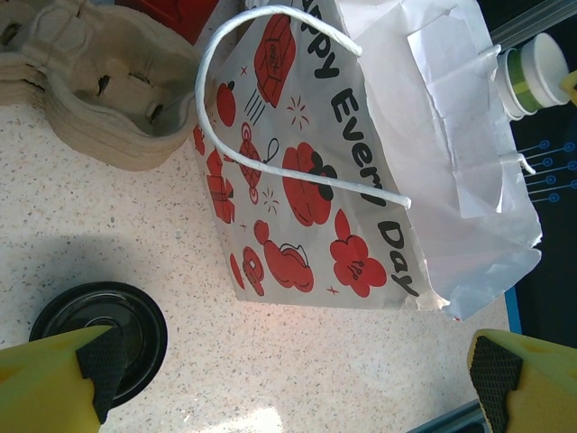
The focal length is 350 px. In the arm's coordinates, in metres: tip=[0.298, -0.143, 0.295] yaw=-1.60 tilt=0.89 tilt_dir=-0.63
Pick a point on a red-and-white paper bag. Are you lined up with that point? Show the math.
Red-and-white paper bag: at (306, 153)
Going straight down, the gripper lands at: (127, 310)
Error right in the image ≈ 0.069 m
Error up in the image ≈ 0.100 m
Image right, in the arm's axes = (cos(yaw), sin(yaw)) = (cos(-1.60), sin(-1.60)) = (-0.029, -1.000)
Image up, in the arm's axes = (-sin(yaw), cos(yaw)) = (1.000, -0.029)
Move = error right × image right + error up × image up = 0.069 × (-0.029, -1.000) + 0.100 × (1.000, -0.029) = (0.098, -0.072) m
Target = tip + move = (0.298, -0.143) + (0.098, -0.072) = (0.396, -0.215) m
Distance to move = √(0.098² + (-0.072)²) = 0.122 m
Lined up (within 0.02 m)? 0.122 ≥ 0.02, so no
